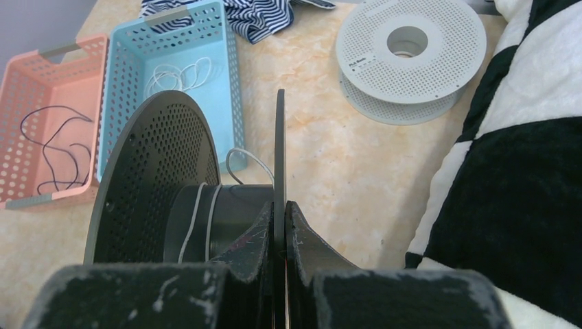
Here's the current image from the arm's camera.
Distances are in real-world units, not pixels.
How long would a straight line from point [399, 14] to point [397, 218] be? Tell me briefly.
Answer:
0.294 m or so.
Quick check: how far is point [62, 203] from point [545, 249]? Tell me briefly.
Answer:
Roughly 0.619 m.
Estimate the real-world distance between point [64, 171] and point [142, 27]. Answer in a sentence.
Answer:
My estimate is 0.298 m.
I want to know how far point [64, 171] is from the camera. Answer in a sentence.
Answer:
The camera is 0.537 m from point [64, 171].
How far is point [62, 203] from me, looking through this camera? Tell me briefly.
Answer:
Depth: 0.481 m.
Please tell me the depth of point [399, 14] as seen from the camera. Tell me briefly.
Answer:
Somewhere near 0.430 m.
Can you tell if point [142, 27] is more than 1 m away from the camera? Write 1 for yes and 0 for no.
Answer:
0
